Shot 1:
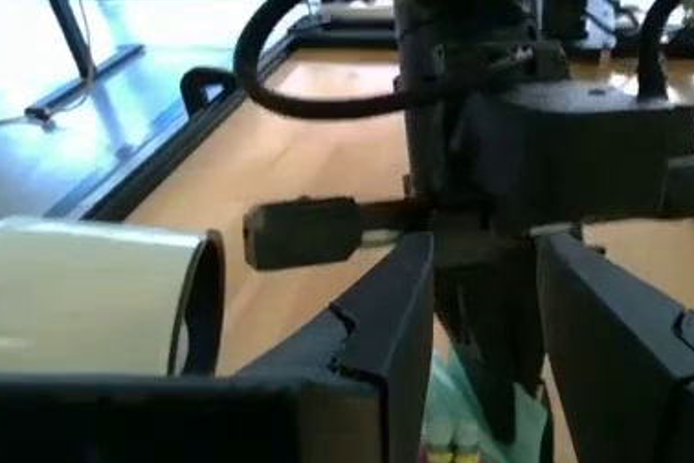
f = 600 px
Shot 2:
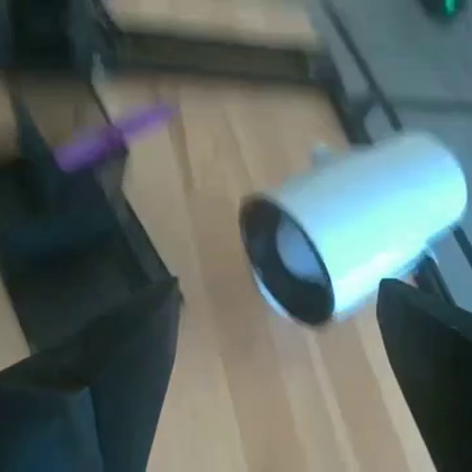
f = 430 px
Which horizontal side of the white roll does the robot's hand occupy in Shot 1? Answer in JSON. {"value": "right"}
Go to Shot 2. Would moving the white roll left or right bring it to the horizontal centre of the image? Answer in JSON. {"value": "left"}
